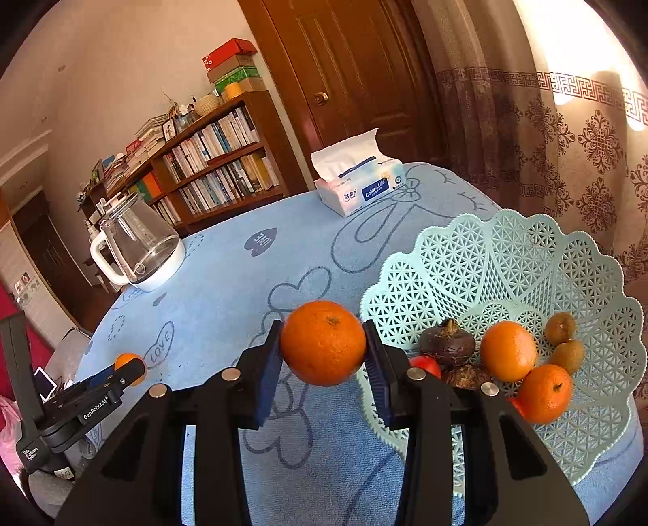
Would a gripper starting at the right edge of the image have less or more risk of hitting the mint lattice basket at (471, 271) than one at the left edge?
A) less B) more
B) more
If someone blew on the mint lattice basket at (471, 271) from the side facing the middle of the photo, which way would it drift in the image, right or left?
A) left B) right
B) right
